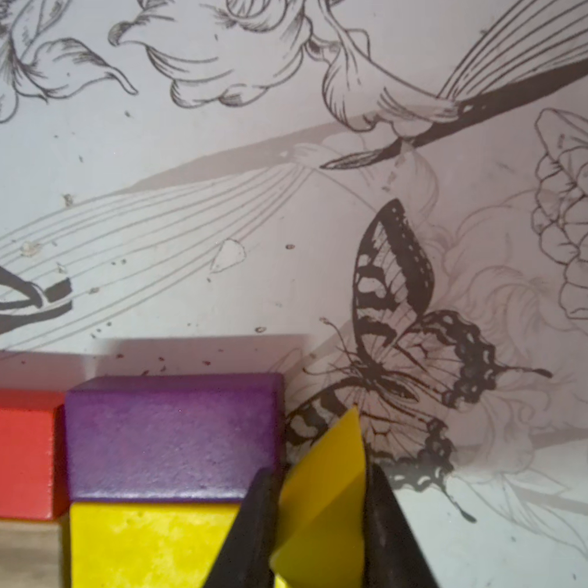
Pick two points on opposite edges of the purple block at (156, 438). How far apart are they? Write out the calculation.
Actual size ≈ 6.0 cm
Edge pixels: (66, 440), (281, 436)
Apparent size = √((281 − 66)² + (440 − 436)²) = 215 px
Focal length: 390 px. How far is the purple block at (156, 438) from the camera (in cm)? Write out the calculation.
Depth = focal length × actual size / apparent size = 390 × 6.0 / 215 = 10.9 cm
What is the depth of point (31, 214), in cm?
12.3
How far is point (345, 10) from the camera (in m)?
0.115
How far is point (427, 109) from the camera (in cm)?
11.4
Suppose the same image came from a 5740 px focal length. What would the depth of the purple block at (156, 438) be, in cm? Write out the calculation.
Depth = focal length × actual size / apparent size = 5740 × 6.0 / 215 = 160.2 cm
